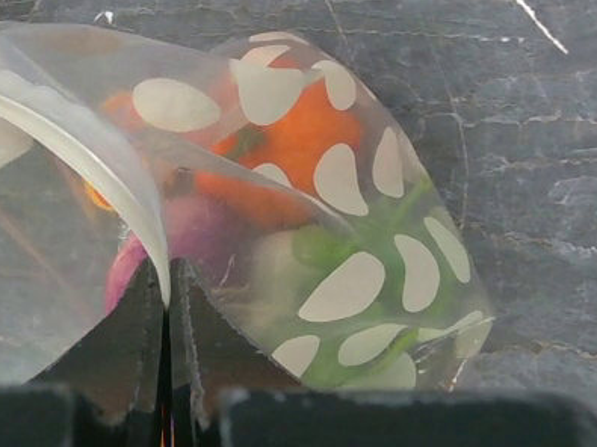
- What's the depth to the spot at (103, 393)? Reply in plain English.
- The range from the camera to the spot at (103, 393) is 2.9 inches.
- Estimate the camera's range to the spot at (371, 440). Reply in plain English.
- Relative to the camera, the spot at (371, 440) sits at a depth of 1.4 inches.
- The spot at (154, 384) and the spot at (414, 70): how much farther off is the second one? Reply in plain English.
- The spot at (414, 70) sits deeper in the scene than the spot at (154, 384), by 10.5 inches.
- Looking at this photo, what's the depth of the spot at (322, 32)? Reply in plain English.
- Along the camera's viewing axis, the spot at (322, 32) is 13.8 inches out.
